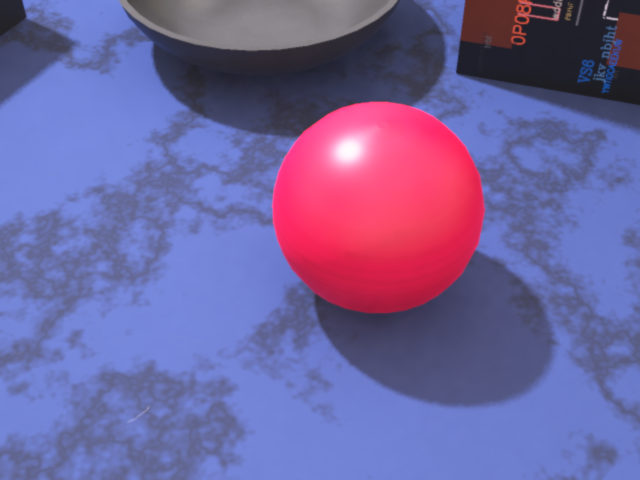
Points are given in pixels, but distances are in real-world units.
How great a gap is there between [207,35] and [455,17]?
116mm

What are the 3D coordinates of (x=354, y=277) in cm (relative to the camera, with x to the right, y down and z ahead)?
(1.0, 1.1, 26.9)

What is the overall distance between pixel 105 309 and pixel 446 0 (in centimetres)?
23.6

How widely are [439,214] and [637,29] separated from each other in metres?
0.15

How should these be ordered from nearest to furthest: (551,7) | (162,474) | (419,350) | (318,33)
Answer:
1. (162,474)
2. (419,350)
3. (551,7)
4. (318,33)

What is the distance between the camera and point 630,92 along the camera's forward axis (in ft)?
1.26

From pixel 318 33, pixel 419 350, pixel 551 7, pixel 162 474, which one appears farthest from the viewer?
pixel 318 33

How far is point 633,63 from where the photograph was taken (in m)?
0.37

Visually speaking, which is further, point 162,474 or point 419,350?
point 419,350

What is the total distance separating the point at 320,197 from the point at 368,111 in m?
0.03

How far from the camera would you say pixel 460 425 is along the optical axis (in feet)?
0.91

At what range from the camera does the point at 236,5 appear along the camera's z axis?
0.43 meters

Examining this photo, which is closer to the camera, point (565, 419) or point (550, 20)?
point (565, 419)

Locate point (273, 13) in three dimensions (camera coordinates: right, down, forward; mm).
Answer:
(-22, -105, 429)

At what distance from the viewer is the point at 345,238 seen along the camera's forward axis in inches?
10.39

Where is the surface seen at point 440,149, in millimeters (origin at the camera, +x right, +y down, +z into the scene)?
(35, -26, 270)

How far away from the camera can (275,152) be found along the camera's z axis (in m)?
0.36

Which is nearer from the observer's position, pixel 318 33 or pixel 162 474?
pixel 162 474

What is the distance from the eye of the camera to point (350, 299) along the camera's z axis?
27.9cm

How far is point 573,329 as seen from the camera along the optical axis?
30.2cm

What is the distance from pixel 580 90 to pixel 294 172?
0.17 m

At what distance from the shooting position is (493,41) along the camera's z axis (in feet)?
1.26

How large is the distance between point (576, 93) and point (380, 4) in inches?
3.70
